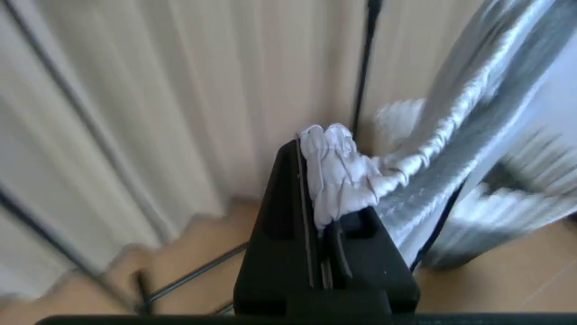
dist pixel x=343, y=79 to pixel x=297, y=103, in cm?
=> ~17.4 cm
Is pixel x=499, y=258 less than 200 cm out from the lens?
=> yes
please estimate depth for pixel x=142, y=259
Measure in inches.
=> ~42.3 in
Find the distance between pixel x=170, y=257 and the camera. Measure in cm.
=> ~107.7 cm
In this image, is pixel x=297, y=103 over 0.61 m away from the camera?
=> yes
